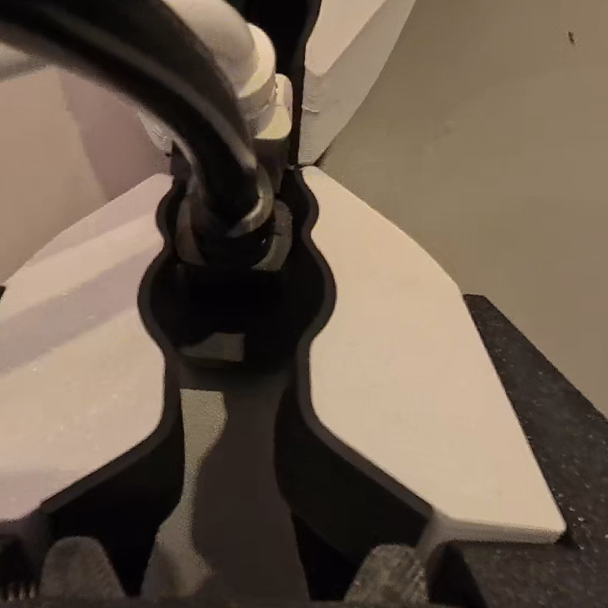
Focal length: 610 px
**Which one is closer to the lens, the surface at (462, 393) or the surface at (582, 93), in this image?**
the surface at (462, 393)

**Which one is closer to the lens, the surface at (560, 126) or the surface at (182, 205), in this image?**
the surface at (182, 205)

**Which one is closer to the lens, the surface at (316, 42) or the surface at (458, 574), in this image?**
the surface at (458, 574)

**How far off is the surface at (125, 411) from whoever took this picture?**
about 75 mm

